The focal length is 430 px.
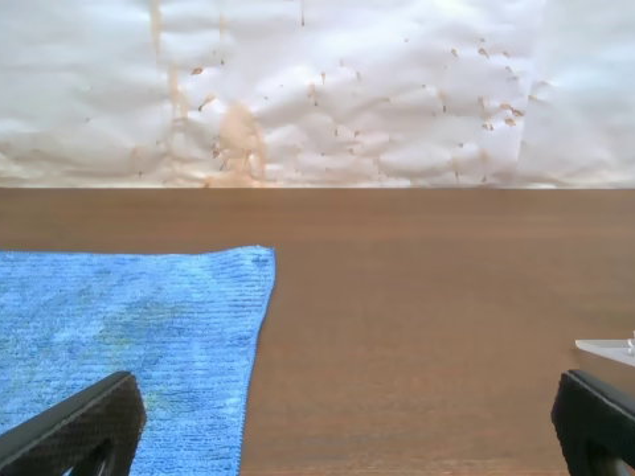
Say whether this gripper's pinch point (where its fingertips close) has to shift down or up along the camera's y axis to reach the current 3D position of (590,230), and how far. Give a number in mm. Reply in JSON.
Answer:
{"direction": "up", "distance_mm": 45}

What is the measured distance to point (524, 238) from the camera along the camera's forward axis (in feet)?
1.601

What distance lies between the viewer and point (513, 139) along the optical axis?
1.916 feet

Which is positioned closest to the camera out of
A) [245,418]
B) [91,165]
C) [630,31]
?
[245,418]

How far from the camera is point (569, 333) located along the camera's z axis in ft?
1.147

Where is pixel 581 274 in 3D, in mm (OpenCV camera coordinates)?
(270, 37, 424)

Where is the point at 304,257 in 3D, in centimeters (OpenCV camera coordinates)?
(-1.3, 2.1, 46.1)

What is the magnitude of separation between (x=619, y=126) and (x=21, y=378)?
0.732 metres

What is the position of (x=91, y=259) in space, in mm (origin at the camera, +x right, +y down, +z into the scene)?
(-234, 23, 455)

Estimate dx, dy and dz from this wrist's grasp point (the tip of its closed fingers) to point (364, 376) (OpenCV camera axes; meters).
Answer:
(0.031, 0.067, 0.222)

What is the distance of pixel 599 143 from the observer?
1.919 ft

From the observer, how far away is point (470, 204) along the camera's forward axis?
1.862 feet

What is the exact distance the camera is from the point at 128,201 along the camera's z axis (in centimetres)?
59.3

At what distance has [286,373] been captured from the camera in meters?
0.321

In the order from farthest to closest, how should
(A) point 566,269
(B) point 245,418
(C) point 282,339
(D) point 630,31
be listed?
(D) point 630,31
(A) point 566,269
(C) point 282,339
(B) point 245,418

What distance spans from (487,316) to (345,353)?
135 millimetres

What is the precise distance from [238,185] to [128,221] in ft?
0.525

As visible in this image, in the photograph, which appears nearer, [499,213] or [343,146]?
[499,213]

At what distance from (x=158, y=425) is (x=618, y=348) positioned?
0.350 metres

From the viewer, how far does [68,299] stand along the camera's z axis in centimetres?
40.0

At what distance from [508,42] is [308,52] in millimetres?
254

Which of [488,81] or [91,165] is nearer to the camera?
[488,81]

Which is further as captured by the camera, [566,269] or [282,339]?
[566,269]

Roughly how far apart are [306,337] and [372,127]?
339 mm

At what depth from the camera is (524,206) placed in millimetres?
561

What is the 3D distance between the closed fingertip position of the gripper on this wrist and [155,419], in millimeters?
235

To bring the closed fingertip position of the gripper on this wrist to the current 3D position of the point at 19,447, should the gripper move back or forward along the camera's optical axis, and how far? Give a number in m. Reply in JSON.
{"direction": "back", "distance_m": 0.028}
